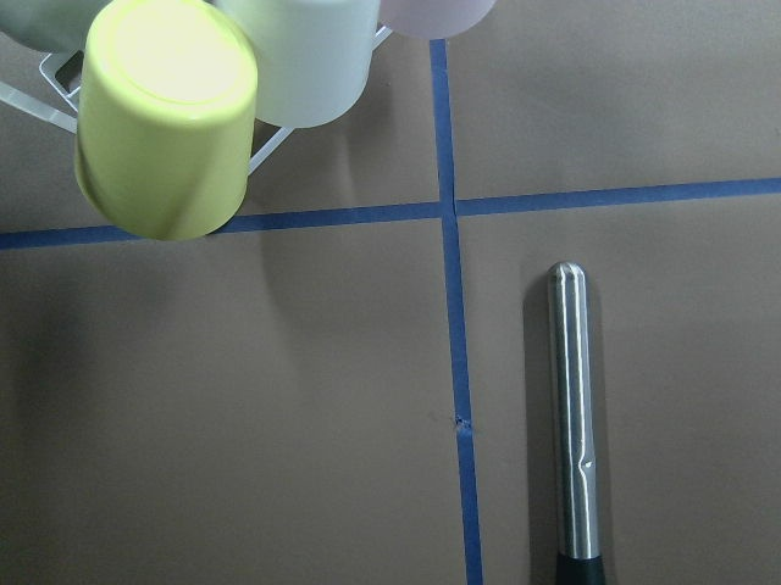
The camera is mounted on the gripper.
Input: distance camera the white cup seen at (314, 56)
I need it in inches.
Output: 8.7
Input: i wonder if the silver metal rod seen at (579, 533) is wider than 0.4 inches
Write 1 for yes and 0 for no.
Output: 1
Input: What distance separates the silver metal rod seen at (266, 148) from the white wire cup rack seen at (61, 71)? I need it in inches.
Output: 5.3
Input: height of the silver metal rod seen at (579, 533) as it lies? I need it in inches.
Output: 0.7
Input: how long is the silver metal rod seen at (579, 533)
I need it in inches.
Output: 6.9
